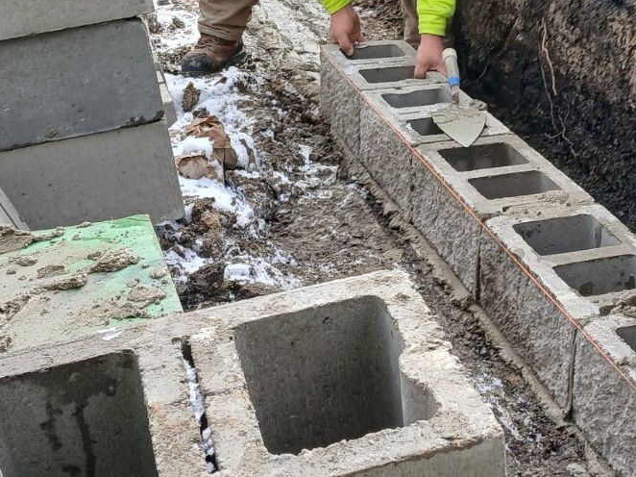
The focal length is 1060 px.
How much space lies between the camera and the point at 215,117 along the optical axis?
5000 millimetres

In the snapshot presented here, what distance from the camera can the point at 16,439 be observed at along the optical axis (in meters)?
2.13

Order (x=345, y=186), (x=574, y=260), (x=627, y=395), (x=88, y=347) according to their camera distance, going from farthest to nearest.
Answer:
(x=345, y=186)
(x=574, y=260)
(x=627, y=395)
(x=88, y=347)

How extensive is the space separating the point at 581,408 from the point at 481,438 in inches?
57.1

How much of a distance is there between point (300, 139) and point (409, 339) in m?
3.20

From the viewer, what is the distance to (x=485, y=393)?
3.31m

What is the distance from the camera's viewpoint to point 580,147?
4649mm

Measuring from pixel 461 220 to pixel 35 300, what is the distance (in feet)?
5.06

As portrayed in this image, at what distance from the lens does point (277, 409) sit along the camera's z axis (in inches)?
89.4

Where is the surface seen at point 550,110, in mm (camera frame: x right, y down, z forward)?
(1091, -602, 4902)

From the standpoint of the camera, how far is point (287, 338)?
2.18m

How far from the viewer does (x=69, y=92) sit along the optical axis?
3849mm

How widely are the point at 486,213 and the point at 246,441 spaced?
1.96m

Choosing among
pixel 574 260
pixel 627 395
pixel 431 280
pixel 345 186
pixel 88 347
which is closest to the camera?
pixel 88 347

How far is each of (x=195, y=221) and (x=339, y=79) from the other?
1129 millimetres

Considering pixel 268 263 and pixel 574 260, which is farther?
pixel 268 263

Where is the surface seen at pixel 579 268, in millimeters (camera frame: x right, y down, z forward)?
(831, 96, 3322)

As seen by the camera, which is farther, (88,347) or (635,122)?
(635,122)

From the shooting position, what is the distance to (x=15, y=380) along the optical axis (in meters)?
2.05

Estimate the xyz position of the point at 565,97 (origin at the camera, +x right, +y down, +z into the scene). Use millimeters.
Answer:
(1129, -641, 4752)

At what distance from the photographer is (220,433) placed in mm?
1833

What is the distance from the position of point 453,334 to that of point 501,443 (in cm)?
188

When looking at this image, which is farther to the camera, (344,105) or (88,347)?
(344,105)
